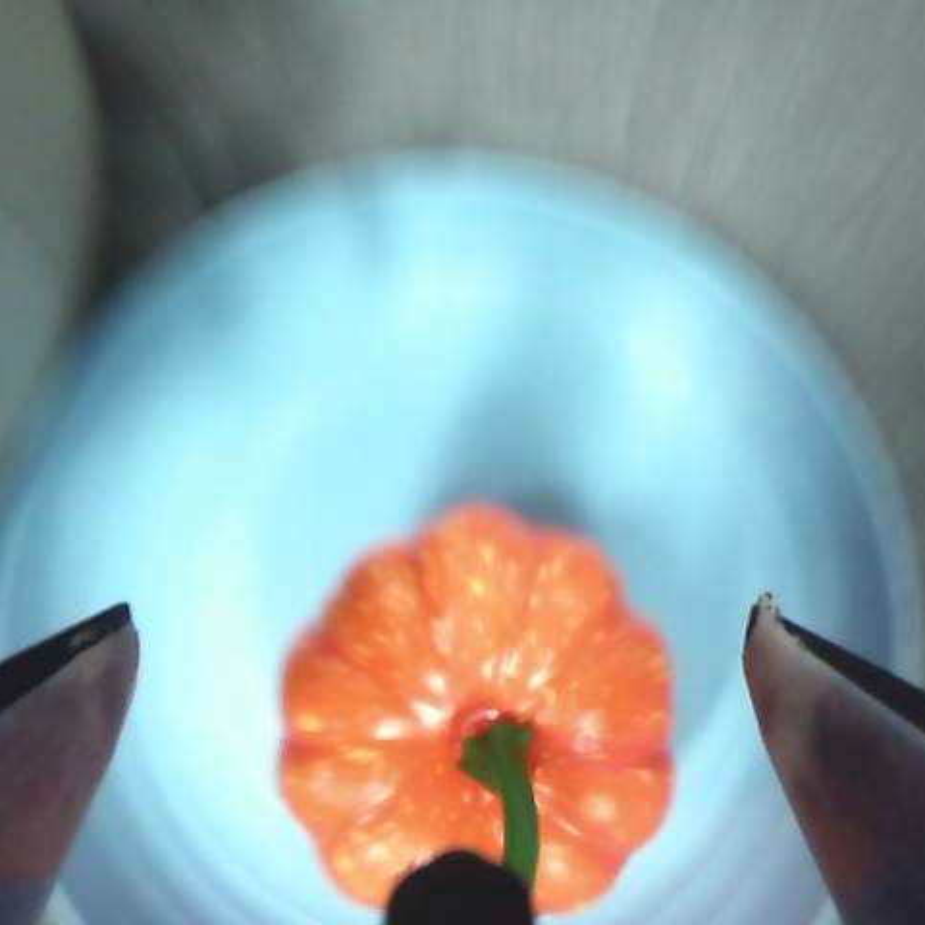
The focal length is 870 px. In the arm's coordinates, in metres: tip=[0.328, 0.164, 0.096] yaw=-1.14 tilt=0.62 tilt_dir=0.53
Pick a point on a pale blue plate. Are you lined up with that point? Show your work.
Pale blue plate: at (390, 347)
Where the gripper would land if lowered vertically: (451, 634)
Error right in the picture ≈ -0.020 m
Error up in the picture ≈ 0.074 m
Picture right, in the arm's axes = (cos(yaw), sin(yaw)) = (cos(-1.14), sin(-1.14)) = (0.418, -0.909)
Picture up, in the arm's axes = (-sin(yaw), cos(yaw)) = (0.909, 0.418)
Move = error right × picture right + error up × picture up = -0.020 × (0.418, -0.909) + 0.074 × (0.909, 0.418) = (0.059, 0.049) m
New position = tip + move = (0.328, 0.164) + (0.059, 0.049) = (0.387, 0.213) m
Length of the move = √(0.059² + 0.049²) = 0.077 m
Lined up (within 0.02 m)? 0.077 ≥ 0.02, so no
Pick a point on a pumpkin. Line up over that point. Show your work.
Pumpkin: at (475, 706)
Where the gripper would land if lowered vertically: (451, 634)
Error right in the picture ≈ 0.004 m
Error up in the picture ≈ -0.012 m
Picture right, in the arm's axes = (cos(yaw), sin(yaw)) = (cos(-1.14), sin(-1.14)) = (0.418, -0.909)
Picture up, in the arm's axes = (-sin(yaw), cos(yaw)) = (0.909, 0.418)
Move = error right × picture right + error up × picture up = 0.004 × (0.418, -0.909) + (-0.012) × (0.909, 0.418) = (-0.009, -0.009) m
New position = tip + move = (0.328, 0.164) + (-0.009, -0.009) = (0.319, 0.155) m
Length of the move = √((-0.009)² + (-0.009)²) = 0.013 m
Lined up before moving (within 0.02 m)? 0.013 < 0.02, so yes
